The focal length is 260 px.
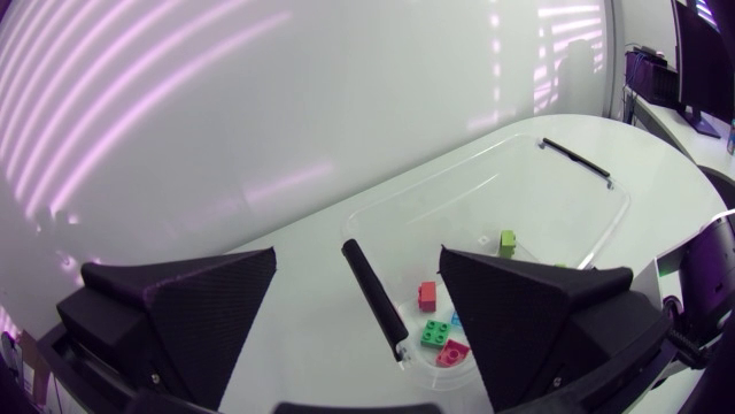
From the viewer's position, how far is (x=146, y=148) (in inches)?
14.88

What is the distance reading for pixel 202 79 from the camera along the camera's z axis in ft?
1.220

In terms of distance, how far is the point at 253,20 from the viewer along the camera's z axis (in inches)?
13.99

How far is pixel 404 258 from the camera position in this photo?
297mm

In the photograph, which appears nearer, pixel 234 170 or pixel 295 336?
pixel 295 336

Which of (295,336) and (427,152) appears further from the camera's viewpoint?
(427,152)

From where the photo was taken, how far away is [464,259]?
8.4cm

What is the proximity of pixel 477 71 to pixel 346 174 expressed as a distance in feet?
1.378

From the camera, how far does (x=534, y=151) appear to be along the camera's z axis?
28.4 cm

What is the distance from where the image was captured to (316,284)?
0.414 meters

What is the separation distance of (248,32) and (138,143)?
29.6 centimetres

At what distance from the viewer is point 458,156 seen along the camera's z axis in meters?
0.602

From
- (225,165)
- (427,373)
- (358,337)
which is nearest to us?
(427,373)

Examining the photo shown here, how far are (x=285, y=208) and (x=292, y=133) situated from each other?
168 millimetres

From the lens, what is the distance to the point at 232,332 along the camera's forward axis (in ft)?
0.216

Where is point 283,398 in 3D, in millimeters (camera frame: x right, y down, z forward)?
(-100, 287, 258)

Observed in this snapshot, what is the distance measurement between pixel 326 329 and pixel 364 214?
20.7cm

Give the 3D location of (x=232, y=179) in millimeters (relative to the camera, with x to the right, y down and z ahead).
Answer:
(-249, -15, 480)

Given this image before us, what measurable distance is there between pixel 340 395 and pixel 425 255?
8.46 inches

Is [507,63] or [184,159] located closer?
[184,159]

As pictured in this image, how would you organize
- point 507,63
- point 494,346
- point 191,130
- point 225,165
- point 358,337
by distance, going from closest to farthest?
point 494,346 → point 358,337 → point 191,130 → point 225,165 → point 507,63

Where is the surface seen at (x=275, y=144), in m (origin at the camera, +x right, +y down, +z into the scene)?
(-0.158, -0.084, 0.482)

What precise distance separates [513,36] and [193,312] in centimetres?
83.1
